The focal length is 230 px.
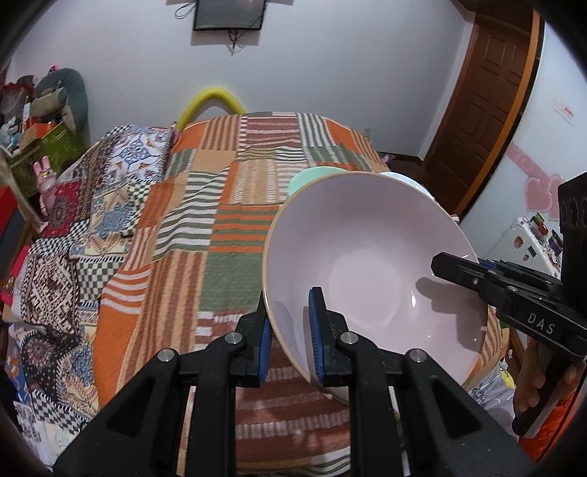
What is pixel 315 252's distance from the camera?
5.87 inches

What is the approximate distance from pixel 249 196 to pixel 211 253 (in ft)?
0.513

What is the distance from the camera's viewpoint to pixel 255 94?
1262 millimetres

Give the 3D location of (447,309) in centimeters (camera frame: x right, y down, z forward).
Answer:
(11.8, 5.5, 13.8)

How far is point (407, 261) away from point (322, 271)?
0.246ft

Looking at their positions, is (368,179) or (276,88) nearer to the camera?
(368,179)

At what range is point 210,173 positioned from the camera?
536 mm

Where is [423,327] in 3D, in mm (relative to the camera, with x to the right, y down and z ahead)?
(99, 68, 142)

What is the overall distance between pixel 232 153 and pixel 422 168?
90.03 inches

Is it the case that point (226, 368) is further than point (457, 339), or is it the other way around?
point (457, 339)

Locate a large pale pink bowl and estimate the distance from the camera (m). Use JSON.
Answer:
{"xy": [371, 264], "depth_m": 0.168}

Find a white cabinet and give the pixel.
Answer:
[528,241]

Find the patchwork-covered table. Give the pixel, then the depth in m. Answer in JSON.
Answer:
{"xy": [234, 228], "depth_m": 0.374}

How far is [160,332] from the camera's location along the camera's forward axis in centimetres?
22.7

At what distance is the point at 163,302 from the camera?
258 mm

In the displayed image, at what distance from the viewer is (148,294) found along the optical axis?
0.958 feet

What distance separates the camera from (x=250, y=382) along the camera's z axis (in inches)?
2.57

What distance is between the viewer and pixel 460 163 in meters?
1.639

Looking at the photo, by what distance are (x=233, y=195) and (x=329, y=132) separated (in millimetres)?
461

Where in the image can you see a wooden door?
(487, 91)
